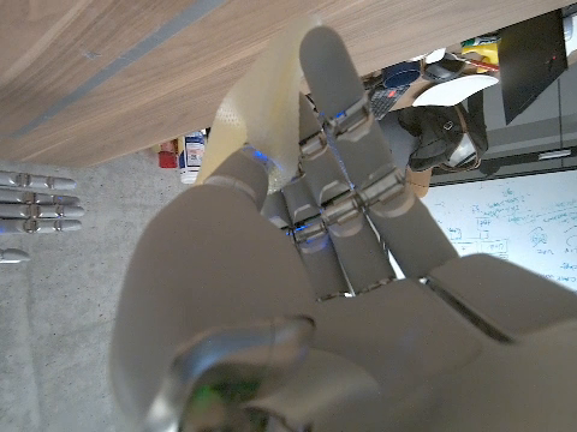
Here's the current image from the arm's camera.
Operator: How far from the camera would you say the spot at pixel (25, 216) is? A rough figure will do.
Robot: Maybe 34 cm.
Operator: what's the real distance the spot at pixel (114, 251) to the spot at pixel (72, 263)
A rough figure will do.
Robot: Approximately 14 cm.
Operator: What distance is the spot at pixel (481, 209) from the camera at? A rough figure will do.
Robot: It's 169 cm away.
